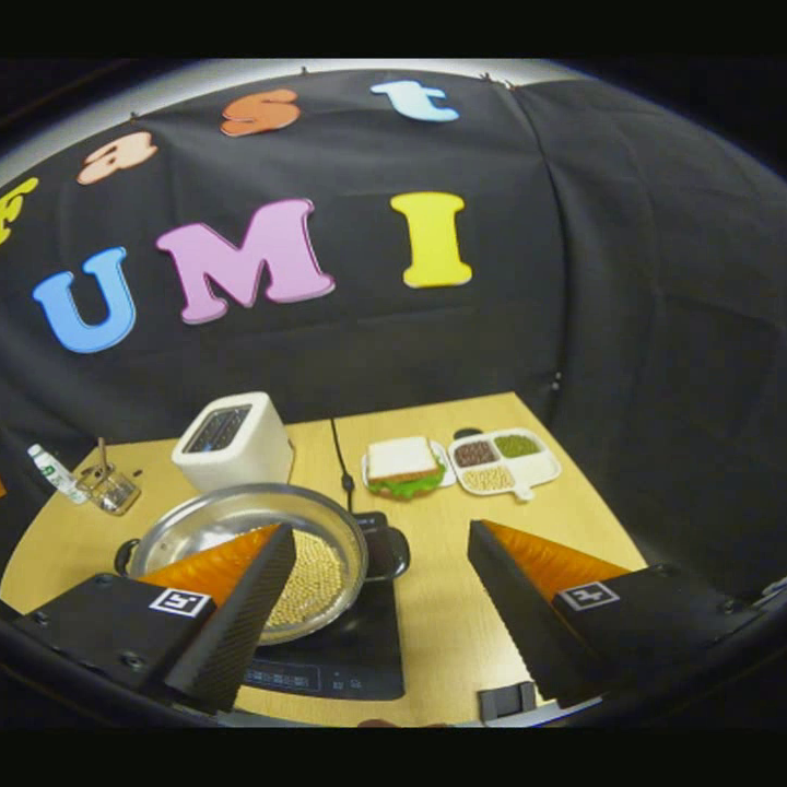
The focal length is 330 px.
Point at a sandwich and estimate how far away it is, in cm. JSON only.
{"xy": [406, 471], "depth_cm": 43.2}
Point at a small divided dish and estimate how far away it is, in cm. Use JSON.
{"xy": [503, 460], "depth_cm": 45.0}
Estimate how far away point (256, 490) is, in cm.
36.7
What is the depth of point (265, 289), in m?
0.56
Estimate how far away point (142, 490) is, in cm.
55.3
